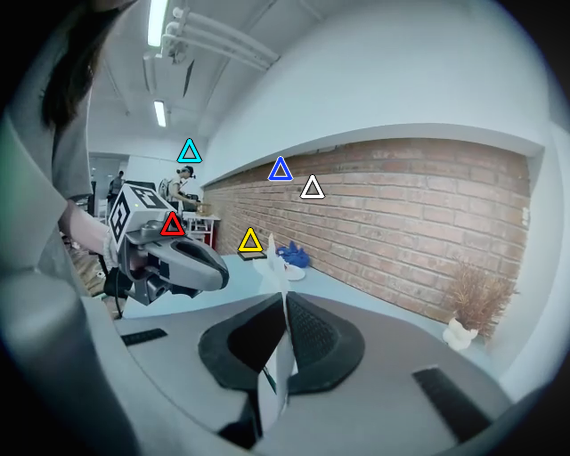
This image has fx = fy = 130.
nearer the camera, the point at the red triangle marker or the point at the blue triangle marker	point at the red triangle marker
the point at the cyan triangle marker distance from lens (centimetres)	336.3
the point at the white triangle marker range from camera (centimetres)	77.7
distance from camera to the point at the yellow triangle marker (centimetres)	130.6
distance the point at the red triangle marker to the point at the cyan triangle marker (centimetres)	496.4
